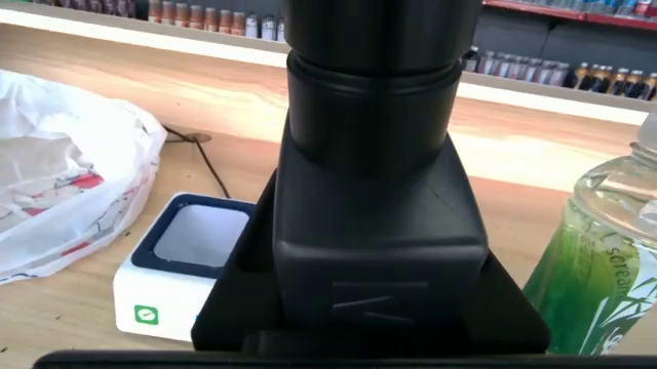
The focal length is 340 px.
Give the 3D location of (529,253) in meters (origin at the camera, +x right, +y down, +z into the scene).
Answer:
(0.264, 0.089, 0.436)

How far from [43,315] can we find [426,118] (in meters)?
0.36

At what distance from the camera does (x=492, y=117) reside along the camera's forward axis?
55.9 centimetres

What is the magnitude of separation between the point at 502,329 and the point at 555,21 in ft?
7.79

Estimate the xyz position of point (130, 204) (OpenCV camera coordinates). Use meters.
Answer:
(-0.229, 0.022, 0.390)

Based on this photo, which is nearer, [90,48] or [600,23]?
[90,48]

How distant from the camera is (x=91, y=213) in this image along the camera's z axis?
354 mm

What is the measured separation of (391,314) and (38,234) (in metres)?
0.38

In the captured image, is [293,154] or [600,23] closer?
[293,154]

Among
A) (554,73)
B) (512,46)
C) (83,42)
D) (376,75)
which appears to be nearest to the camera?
(376,75)

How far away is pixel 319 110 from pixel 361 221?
2.2cm

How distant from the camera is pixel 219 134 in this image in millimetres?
651

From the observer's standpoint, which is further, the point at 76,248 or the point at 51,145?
the point at 51,145

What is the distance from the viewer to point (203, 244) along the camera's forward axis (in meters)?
0.28

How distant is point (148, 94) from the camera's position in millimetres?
647

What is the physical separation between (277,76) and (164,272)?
43.3 cm

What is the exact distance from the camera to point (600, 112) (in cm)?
47.4

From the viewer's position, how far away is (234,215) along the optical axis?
0.32 m

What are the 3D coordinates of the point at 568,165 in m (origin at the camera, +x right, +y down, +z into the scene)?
(0.420, -0.035, 0.581)

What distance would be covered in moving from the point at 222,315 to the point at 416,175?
4.9 cm

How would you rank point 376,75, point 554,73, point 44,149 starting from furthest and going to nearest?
point 554,73, point 44,149, point 376,75

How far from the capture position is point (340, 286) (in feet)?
0.20

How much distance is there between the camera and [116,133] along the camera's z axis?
47.7cm
